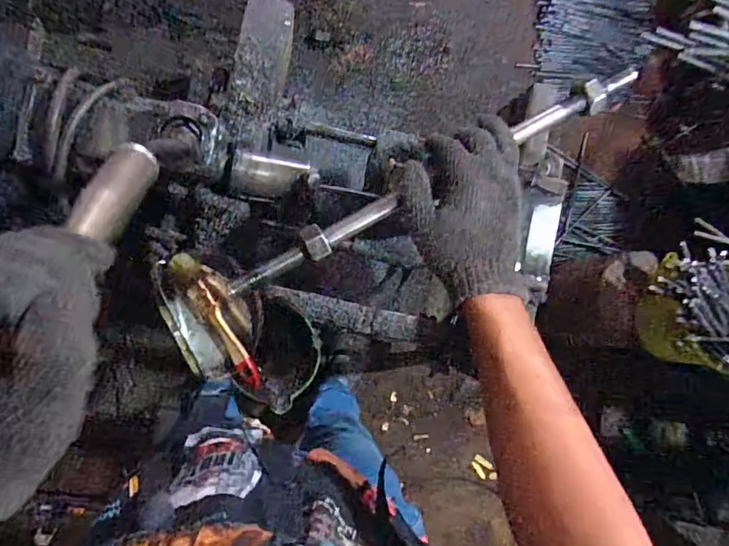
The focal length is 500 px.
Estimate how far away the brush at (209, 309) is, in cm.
58.5
